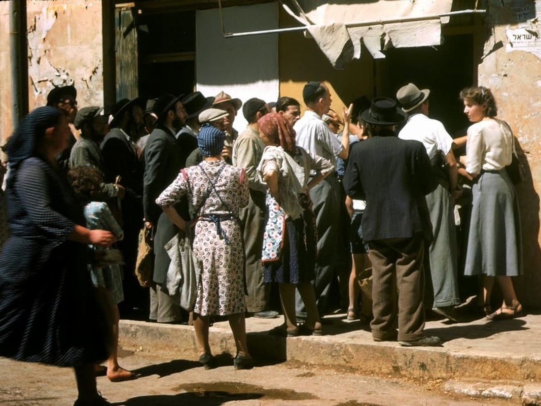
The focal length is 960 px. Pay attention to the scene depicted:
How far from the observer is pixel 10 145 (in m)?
5.49

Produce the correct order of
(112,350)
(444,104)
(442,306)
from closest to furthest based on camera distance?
(112,350) < (442,306) < (444,104)

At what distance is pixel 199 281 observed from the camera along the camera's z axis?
724 cm

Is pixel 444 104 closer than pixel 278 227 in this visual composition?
No

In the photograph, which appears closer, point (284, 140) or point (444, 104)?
point (284, 140)

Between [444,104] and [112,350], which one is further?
[444,104]

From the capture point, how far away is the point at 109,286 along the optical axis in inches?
271

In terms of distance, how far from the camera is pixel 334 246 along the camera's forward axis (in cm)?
817

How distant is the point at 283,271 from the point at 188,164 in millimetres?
1289

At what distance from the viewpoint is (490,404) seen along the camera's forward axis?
6.29 m

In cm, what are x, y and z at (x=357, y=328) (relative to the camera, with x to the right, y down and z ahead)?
(72, 104, 800)

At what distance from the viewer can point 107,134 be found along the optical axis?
893 cm

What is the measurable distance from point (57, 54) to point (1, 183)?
1928 mm

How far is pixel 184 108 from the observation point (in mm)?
8735

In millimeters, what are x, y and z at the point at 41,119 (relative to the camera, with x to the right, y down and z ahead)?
(-1278, -469, 5404)

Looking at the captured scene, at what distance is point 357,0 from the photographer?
30.1 ft

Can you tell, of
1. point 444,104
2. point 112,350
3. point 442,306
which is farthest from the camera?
point 444,104

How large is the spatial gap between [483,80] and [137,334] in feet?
12.5

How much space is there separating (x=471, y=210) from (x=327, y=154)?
4.43 ft

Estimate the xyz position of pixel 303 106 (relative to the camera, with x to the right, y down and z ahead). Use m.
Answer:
(0.35, -1.00, 10.02)

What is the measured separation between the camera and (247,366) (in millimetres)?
7346

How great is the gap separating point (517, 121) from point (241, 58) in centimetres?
314

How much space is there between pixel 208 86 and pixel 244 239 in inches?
101
